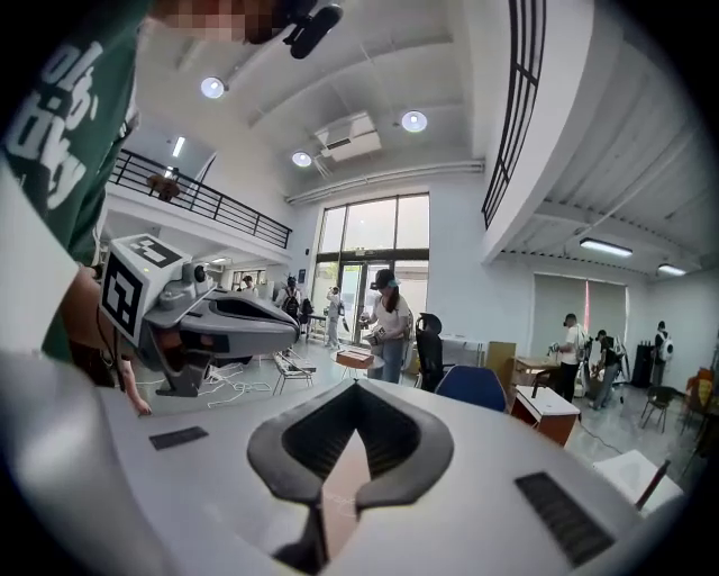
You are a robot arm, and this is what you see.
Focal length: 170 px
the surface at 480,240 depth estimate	3.130 metres
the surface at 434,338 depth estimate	1.117 metres
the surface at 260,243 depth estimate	4.342 metres
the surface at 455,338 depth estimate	2.932 metres
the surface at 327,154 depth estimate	3.621 metres
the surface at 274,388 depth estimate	1.725 metres
